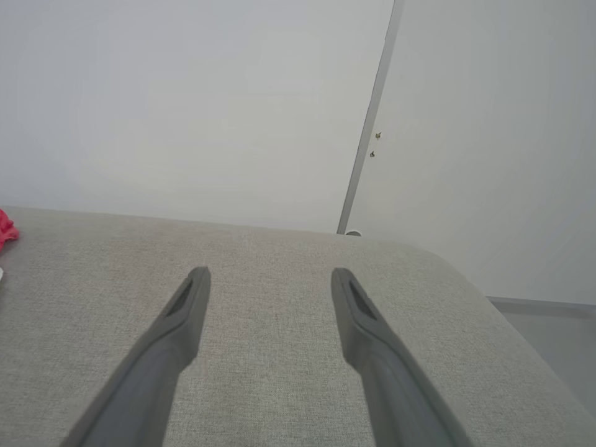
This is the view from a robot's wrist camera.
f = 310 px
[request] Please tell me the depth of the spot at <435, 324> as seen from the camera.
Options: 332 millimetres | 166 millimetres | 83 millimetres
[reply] 332 millimetres
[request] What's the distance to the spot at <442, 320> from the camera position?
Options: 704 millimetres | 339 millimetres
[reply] 339 millimetres
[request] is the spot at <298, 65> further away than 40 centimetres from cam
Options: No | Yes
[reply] Yes
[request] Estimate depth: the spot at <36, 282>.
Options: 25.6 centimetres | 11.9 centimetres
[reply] 25.6 centimetres
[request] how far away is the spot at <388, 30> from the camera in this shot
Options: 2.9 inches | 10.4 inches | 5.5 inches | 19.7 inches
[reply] 19.7 inches
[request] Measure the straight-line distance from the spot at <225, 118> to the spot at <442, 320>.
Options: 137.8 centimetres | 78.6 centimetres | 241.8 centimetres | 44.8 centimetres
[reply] 44.8 centimetres
